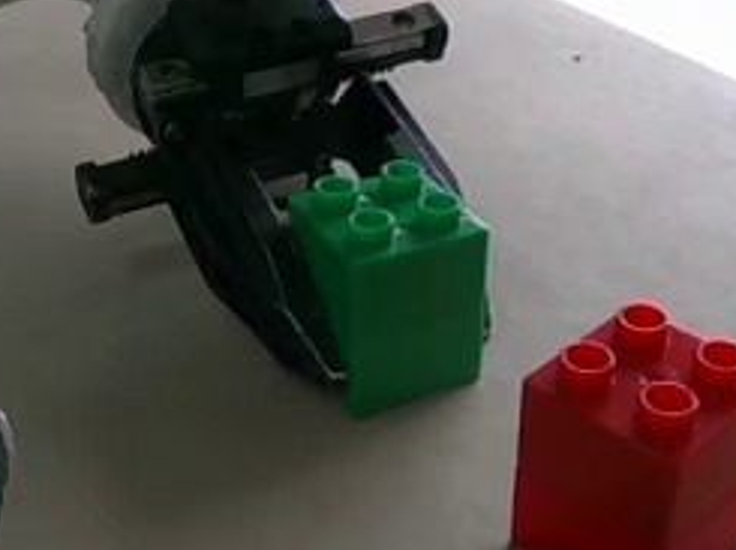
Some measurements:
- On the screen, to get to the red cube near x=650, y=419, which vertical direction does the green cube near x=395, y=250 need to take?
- down
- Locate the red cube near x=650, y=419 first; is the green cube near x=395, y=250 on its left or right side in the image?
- left
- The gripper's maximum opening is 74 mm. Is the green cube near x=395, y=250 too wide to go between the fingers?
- no
